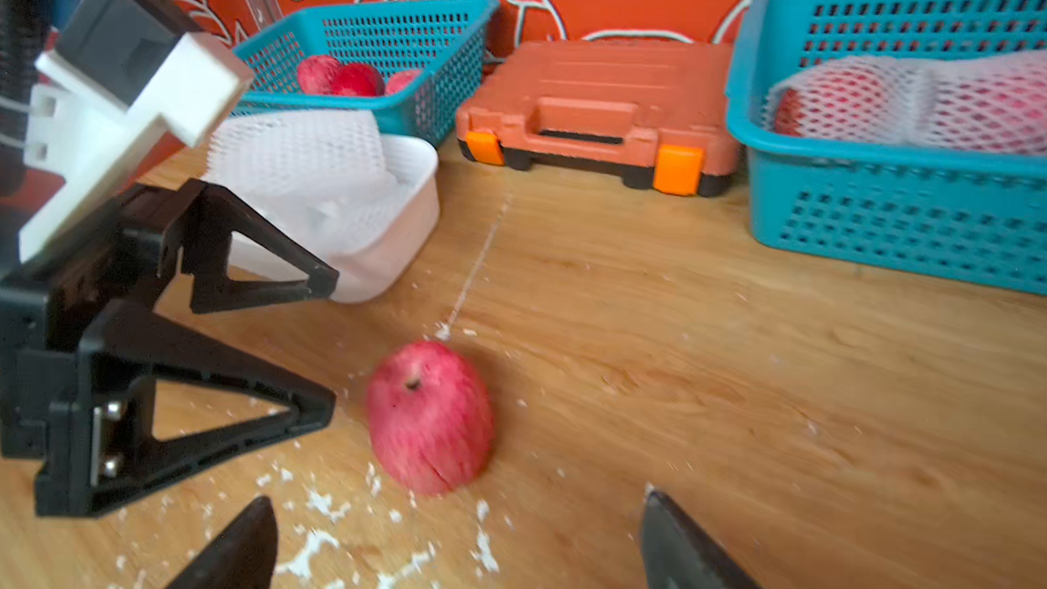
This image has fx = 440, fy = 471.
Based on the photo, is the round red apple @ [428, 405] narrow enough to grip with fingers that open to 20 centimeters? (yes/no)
yes
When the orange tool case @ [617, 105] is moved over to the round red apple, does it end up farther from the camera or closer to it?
closer
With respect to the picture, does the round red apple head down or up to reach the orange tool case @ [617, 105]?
up
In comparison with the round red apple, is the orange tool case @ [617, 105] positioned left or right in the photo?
right
